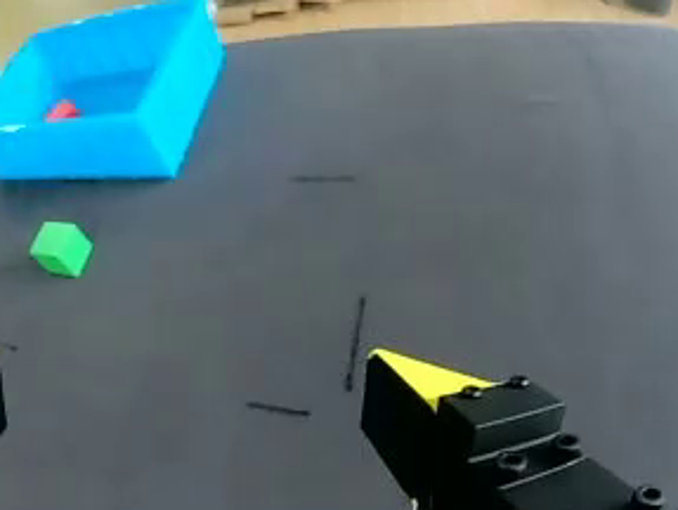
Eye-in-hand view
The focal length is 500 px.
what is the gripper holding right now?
nothing that i can see
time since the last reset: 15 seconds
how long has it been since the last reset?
15 seconds
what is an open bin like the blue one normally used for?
it's normally used for holding or sorting small items.
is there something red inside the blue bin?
yes, there's a small red object in it.
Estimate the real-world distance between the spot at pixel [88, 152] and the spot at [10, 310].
About 14.6 centimetres.
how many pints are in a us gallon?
8 pints
